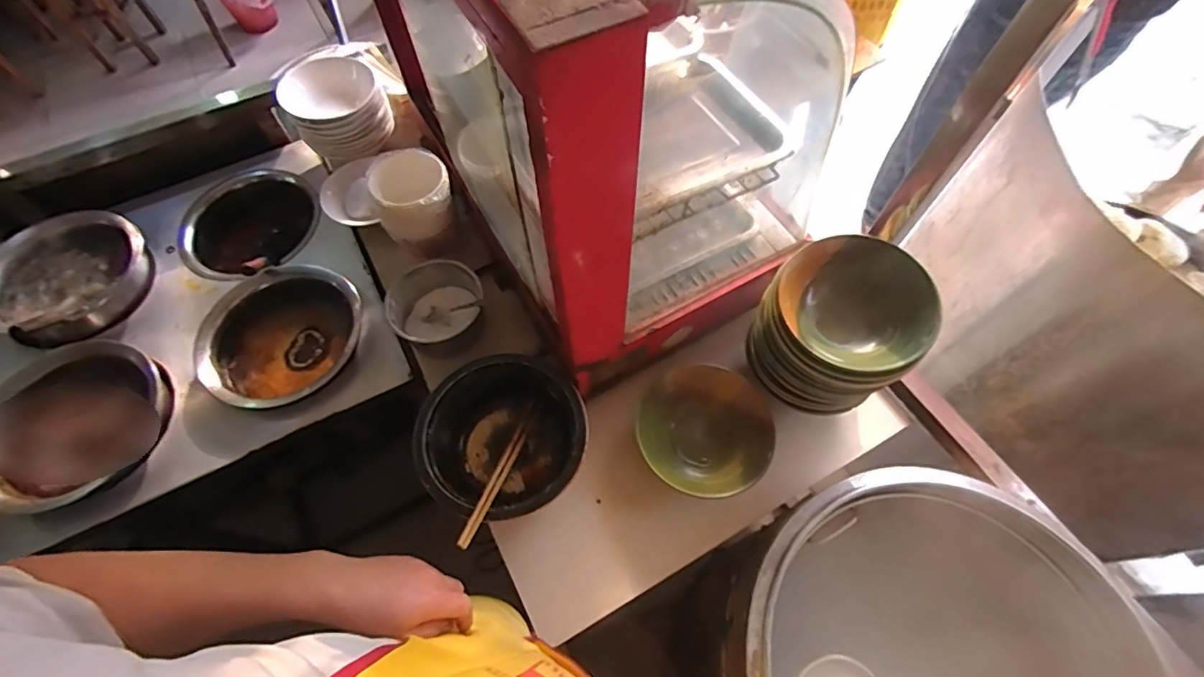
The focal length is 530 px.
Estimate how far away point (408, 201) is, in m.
0.850
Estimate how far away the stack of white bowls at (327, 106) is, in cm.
100.7
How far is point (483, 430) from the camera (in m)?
0.710
